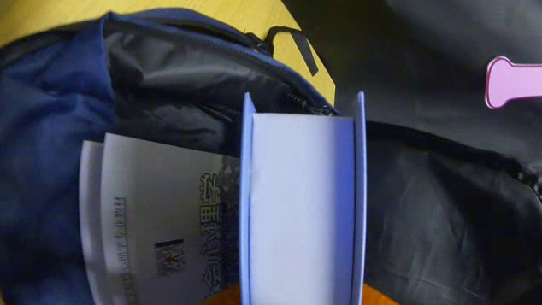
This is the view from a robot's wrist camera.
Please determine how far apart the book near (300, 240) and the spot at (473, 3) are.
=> approximately 47.3 cm
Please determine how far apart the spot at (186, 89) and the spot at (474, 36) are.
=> approximately 46.5 cm
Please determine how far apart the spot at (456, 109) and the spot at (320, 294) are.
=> approximately 62.2 cm
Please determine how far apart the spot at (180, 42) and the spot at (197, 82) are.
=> approximately 3.6 cm
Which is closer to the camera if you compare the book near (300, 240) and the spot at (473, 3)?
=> the book near (300, 240)
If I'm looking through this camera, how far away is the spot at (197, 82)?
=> approximately 18.3 cm
